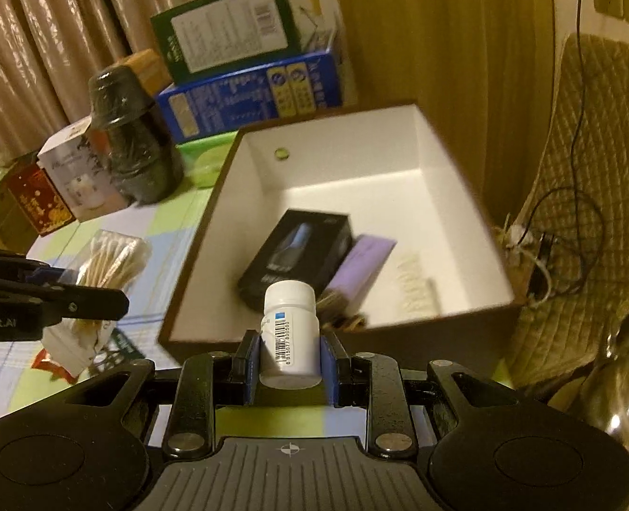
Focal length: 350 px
In this image, the depth of the white pill bottle @ (291,330) is roughly 0.13 meters.
The depth of point (553,347) is 0.57 meters.
Comparing point (0,127) and the black carton @ (300,254), the smaller distance from the camera belongs to the black carton @ (300,254).
The distance from the camera to the purple card @ (362,264) comes out to 0.37 meters.
When point (476,428) and point (543,111) are compared by distance to the camera, the closer is point (476,428).
In this image, the depth of point (120,108) is roughly 0.46 meters.
